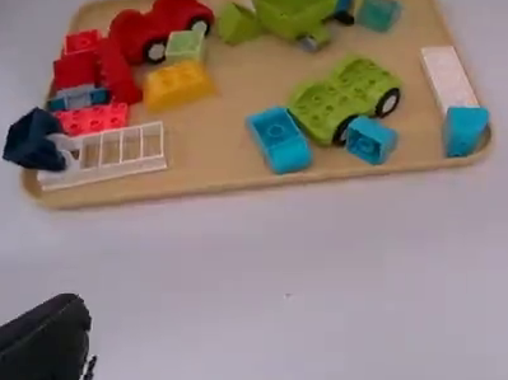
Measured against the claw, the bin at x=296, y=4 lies left.
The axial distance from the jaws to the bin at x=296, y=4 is 411 millimeters.
